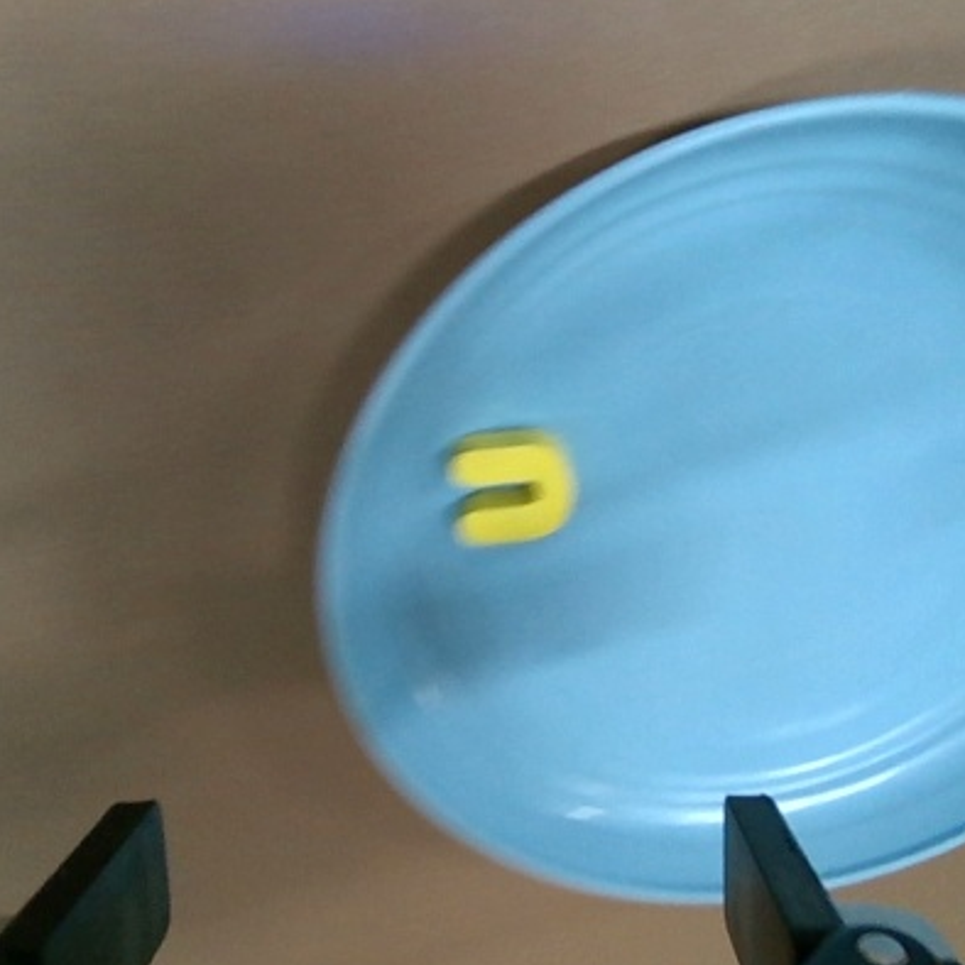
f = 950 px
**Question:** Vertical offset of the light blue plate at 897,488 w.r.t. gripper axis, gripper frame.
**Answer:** up by 4.9 cm

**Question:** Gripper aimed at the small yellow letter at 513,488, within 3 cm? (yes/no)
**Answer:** no

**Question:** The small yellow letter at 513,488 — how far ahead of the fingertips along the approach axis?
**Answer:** 4.5 cm

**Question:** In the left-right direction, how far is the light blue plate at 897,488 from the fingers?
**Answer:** right by 9.9 cm

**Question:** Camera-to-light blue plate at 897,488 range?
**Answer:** 21.3 cm

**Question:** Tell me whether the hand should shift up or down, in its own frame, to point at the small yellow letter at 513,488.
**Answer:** up

